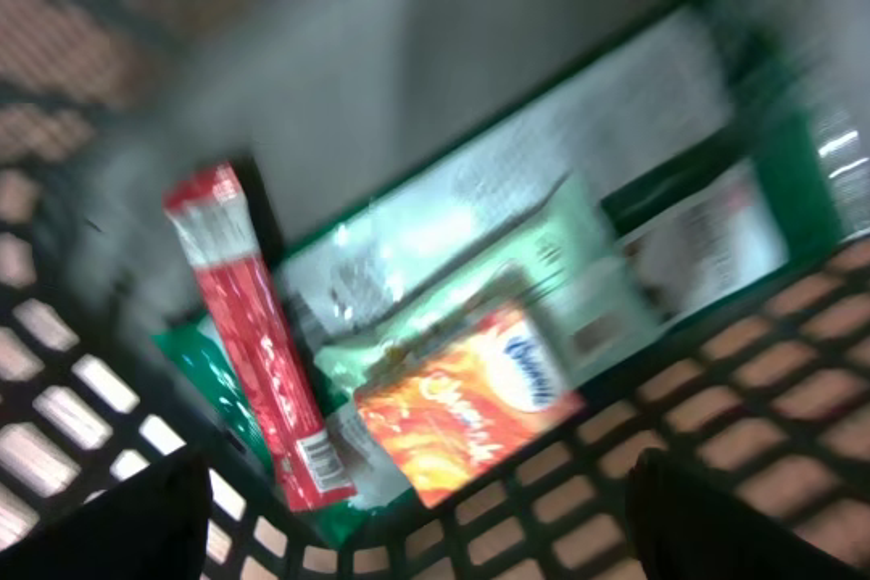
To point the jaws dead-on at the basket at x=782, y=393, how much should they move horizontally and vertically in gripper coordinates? Move the gripper 15.0 centimeters to the right and 6.1 centimeters down.
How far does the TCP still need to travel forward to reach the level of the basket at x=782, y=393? Roughly 10.4 centimeters ahead of the tips.
